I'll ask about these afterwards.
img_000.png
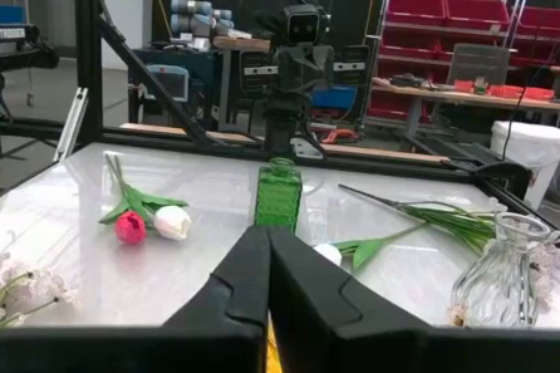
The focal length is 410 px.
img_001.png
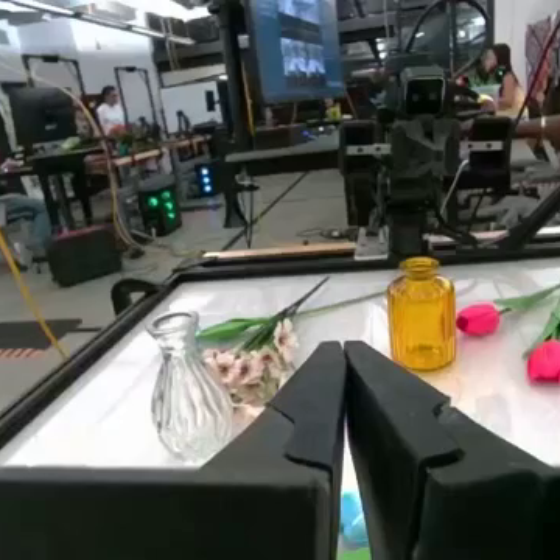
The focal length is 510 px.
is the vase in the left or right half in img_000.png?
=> right
